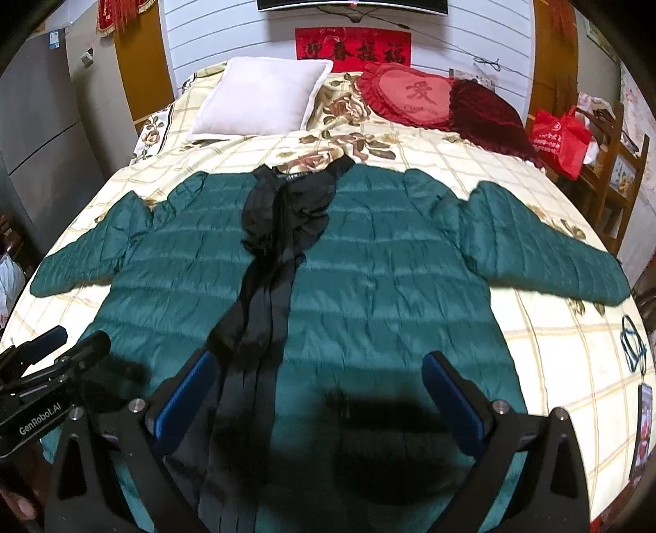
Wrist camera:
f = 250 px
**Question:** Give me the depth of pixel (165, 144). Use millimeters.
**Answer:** 733mm.

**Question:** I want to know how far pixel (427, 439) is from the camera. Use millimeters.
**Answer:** 130mm.

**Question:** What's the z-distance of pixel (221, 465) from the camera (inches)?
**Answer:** 4.8in.

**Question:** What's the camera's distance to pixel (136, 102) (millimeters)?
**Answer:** 819mm.

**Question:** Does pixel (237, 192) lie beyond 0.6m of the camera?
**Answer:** No.

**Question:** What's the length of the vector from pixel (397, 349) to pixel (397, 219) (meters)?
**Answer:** 0.163m.

